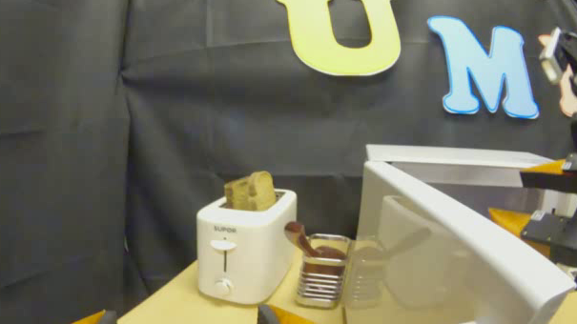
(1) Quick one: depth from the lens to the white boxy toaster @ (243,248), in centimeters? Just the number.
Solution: 44.4
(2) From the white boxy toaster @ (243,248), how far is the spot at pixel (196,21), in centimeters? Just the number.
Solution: 74.6
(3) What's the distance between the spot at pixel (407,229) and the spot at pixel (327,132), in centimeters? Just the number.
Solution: 55.7
